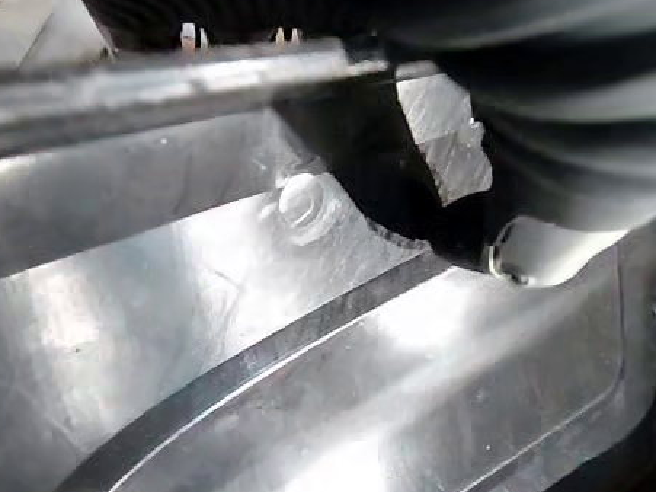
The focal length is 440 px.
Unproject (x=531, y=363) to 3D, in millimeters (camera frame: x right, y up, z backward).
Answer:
(64, -37, -144)

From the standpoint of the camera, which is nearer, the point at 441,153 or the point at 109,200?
the point at 109,200

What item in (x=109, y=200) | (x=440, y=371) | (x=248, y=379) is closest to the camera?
(x=109, y=200)

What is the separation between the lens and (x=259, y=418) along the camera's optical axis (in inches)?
3.76

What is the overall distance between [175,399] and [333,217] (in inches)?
1.89

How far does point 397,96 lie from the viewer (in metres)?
0.088

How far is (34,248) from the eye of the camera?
0.065 meters

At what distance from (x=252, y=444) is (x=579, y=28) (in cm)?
9.3

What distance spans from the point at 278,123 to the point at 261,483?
0.080m

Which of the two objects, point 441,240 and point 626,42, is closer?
point 626,42

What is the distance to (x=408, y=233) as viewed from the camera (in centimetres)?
10.3

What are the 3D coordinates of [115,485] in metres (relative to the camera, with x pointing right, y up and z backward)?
(-0.039, -0.044, -0.080)

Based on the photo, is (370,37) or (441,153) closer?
(370,37)

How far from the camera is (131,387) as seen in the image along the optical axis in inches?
3.14

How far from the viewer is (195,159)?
2.83 inches

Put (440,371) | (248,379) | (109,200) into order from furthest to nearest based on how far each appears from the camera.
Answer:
(440,371)
(248,379)
(109,200)

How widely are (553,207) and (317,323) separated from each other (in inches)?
2.05

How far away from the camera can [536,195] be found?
6.5 centimetres

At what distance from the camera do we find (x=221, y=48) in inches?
2.41

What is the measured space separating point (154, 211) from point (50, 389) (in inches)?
1.41

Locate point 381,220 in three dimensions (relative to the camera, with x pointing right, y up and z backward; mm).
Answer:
(12, 6, -98)

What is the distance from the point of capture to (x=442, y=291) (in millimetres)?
113
